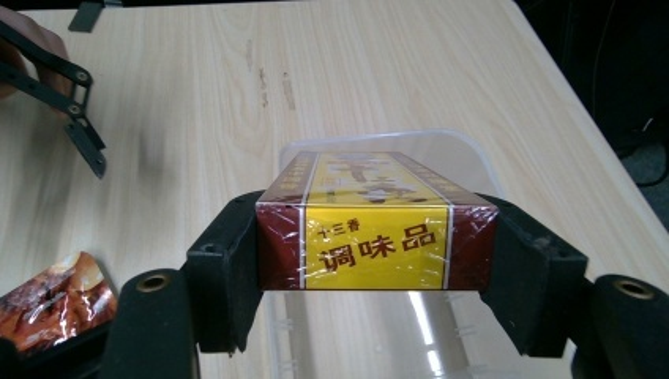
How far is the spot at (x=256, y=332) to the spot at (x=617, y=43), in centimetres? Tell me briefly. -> Taking depth into account, the spot at (x=256, y=332) and the spot at (x=617, y=43) are 136.0cm apart.
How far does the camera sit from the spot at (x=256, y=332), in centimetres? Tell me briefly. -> From the viewpoint of this photo, the spot at (x=256, y=332) is 23.8cm away.
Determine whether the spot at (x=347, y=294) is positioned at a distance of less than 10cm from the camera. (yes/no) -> no
